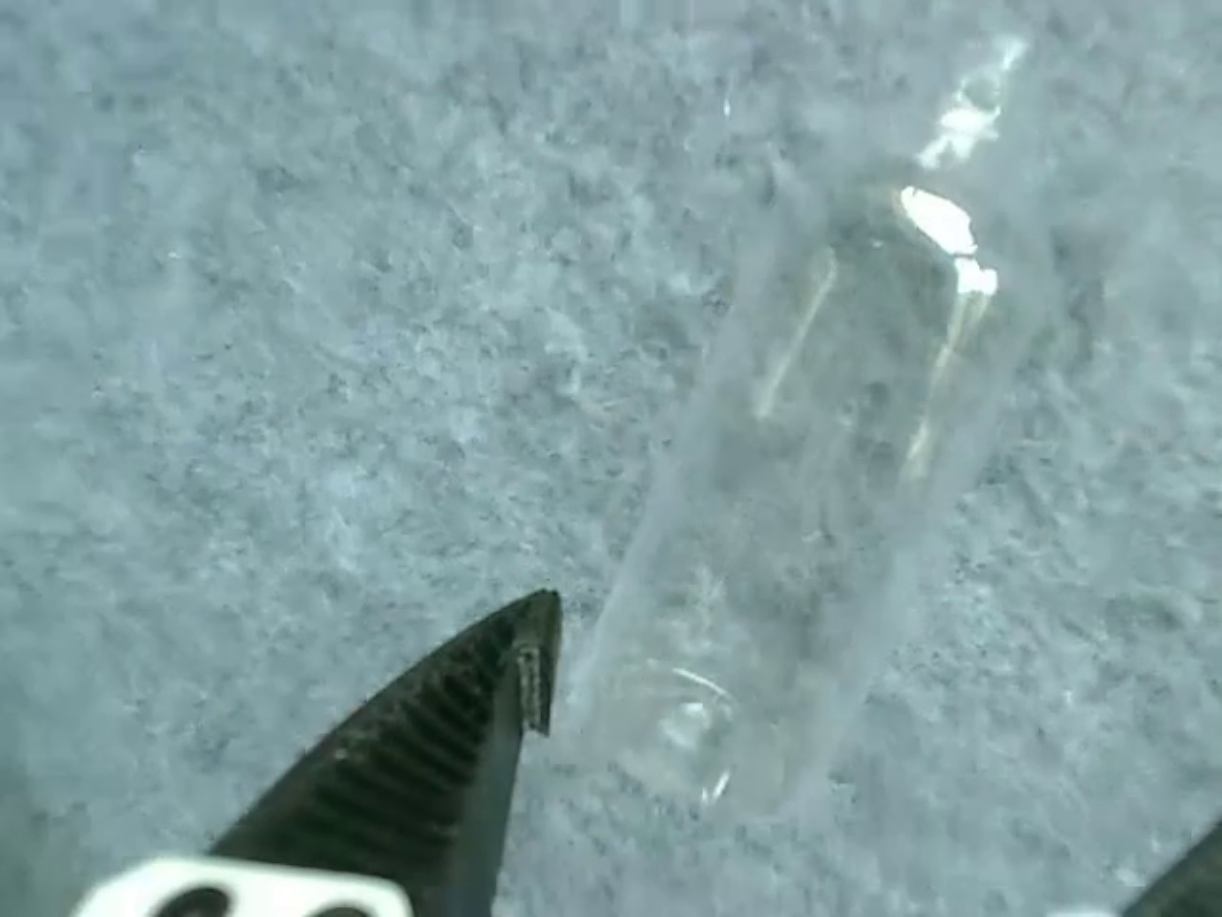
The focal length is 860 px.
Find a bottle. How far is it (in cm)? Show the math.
Pixel: (833, 434)
Endpoints: (678, 800), (1002, 39)
Size in pixels = √((1002 − 678)² + (800 − 39)²) = 827 px
Physical size ≈ 14.2 cm
Depth = focal length × physical size ÷ size in pixels = 860 × 14.2 ÷ 827 = 14.8 cm
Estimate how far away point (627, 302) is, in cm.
15.5
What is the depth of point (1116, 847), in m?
0.144
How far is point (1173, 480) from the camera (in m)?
0.138
